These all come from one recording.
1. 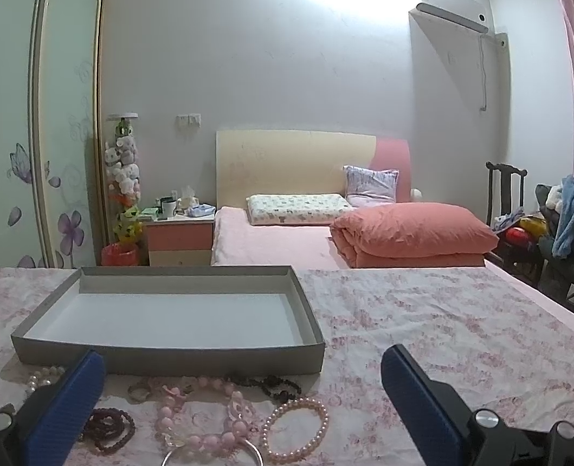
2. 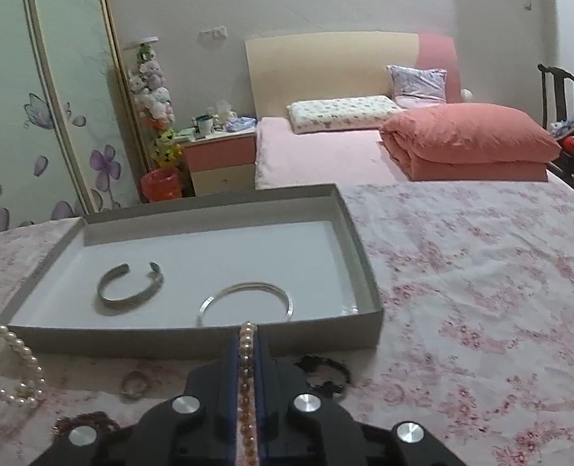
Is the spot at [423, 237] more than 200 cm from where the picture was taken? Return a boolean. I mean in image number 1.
False
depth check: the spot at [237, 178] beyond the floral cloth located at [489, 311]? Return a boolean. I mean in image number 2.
True
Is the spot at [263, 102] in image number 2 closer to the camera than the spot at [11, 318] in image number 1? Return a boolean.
False
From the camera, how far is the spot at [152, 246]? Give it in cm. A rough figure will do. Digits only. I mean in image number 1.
204
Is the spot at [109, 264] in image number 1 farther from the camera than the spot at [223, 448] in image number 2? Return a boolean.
True
